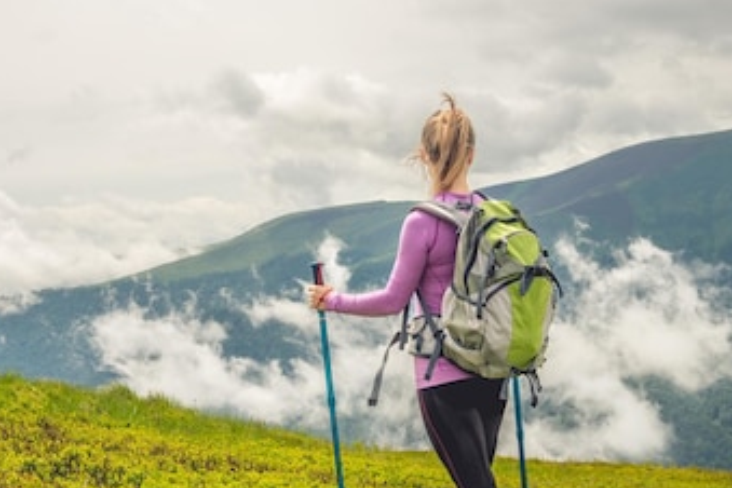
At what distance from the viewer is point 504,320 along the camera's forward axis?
7.08 m

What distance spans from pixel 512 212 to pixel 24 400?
14.8m

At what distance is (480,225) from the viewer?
7318 mm

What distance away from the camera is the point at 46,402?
19.0 metres

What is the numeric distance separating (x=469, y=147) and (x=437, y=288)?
54.1 inches

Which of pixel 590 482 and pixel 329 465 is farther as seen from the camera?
pixel 590 482

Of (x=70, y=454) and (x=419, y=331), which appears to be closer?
(x=419, y=331)

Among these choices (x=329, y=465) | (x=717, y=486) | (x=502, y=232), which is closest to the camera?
(x=502, y=232)

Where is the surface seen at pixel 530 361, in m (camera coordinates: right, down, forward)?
(1.42, 1.04, 7.14)

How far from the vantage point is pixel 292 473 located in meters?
15.5

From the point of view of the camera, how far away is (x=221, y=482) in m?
12.5

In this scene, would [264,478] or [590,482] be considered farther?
[590,482]

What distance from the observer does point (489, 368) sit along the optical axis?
7.13 m

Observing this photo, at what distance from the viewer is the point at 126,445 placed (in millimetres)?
14531

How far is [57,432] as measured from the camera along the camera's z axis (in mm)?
14874

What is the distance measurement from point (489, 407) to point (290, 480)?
7512 millimetres

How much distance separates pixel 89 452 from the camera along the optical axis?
12.7 metres

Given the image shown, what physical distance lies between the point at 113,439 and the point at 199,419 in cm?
802

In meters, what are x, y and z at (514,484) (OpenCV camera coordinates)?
(4.10, 6.71, 22.49)

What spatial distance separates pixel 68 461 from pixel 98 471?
1.83 ft

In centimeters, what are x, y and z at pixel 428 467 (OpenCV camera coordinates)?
(180, 655, 2345)

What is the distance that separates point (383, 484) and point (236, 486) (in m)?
5.51

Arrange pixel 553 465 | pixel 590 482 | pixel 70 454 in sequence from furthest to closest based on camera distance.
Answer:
pixel 553 465, pixel 590 482, pixel 70 454
